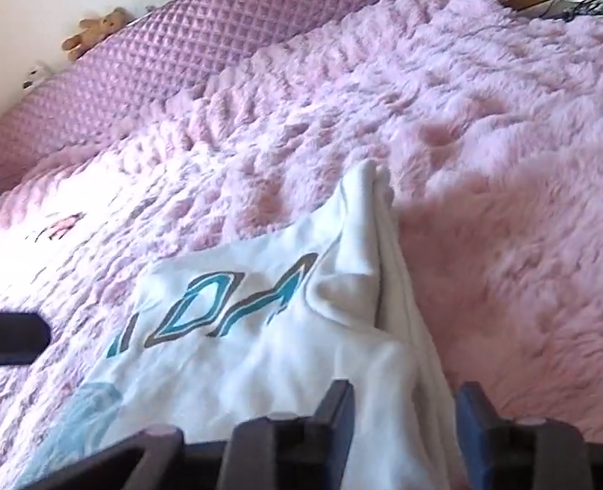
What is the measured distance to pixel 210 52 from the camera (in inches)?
76.73

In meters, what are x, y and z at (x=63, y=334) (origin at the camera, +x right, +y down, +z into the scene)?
(-0.284, 0.101, 0.614)

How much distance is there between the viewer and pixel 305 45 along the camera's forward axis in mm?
1781

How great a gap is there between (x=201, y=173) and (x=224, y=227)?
66.4cm

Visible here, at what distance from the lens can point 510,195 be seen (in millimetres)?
341

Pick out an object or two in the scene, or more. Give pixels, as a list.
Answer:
- sweatshirt (263, 349)

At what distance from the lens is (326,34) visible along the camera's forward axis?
175.5cm

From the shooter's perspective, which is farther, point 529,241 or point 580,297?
point 529,241

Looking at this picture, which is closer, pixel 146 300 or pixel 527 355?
pixel 527 355

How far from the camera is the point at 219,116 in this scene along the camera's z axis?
160.4cm

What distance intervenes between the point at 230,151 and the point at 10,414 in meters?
0.920

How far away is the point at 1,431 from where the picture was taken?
446mm

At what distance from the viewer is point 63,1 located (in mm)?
2165

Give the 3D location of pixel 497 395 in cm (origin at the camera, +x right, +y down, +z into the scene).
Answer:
(7.3, 5.7, 19.7)

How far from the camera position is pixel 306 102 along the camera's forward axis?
1.418 metres

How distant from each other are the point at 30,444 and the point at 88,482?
392 millimetres

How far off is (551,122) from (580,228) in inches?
6.56

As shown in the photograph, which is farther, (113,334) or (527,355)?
(113,334)
